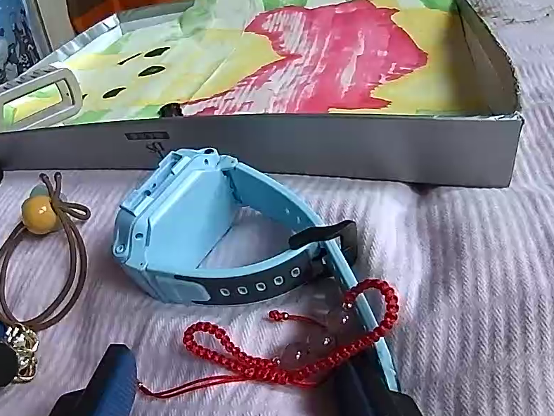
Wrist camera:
In a horizontally flipped copy of this image, which side of the blue watch would the yellow bead at (x=38, y=215) be on, left or right?
right
Drag the blue watch horizontally toward the nearest side edge of the frame. Which of its sides is at the back, left or right?
right
